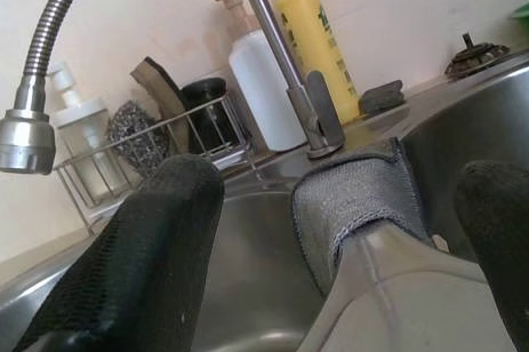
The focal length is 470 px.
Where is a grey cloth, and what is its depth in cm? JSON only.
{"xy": [365, 186], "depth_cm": 33.5}
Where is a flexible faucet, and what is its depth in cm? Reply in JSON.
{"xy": [19, 146], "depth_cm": 29.8}
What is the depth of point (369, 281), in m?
0.223
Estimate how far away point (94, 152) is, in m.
0.494
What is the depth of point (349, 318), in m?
0.202
